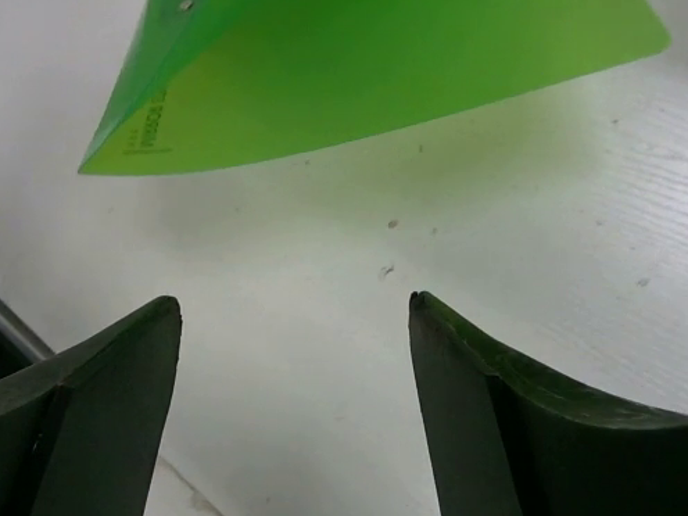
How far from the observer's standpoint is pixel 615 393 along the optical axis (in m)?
0.28

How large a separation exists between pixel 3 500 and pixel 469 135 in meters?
0.29

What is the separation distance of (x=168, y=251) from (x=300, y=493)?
0.18m

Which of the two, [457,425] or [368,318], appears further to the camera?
[368,318]

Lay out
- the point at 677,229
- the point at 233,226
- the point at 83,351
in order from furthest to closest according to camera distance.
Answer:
the point at 233,226, the point at 677,229, the point at 83,351

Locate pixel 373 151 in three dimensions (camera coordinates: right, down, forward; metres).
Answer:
(0.018, -0.065, 0.334)

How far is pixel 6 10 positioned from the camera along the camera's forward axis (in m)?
0.48

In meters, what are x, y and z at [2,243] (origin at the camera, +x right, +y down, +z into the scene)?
(-0.286, -0.012, 0.440)

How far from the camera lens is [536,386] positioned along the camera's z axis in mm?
86

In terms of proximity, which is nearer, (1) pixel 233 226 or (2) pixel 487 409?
(2) pixel 487 409

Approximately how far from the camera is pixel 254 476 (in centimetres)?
33.6

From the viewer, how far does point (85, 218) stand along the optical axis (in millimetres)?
411

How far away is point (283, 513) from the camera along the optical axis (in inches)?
12.85

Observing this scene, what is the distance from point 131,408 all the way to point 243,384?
0.800 feet

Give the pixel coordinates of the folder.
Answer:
(393, 24)

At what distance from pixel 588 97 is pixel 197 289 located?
26.2cm

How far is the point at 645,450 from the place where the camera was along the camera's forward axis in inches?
1.84

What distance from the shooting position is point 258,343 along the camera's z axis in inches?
13.60
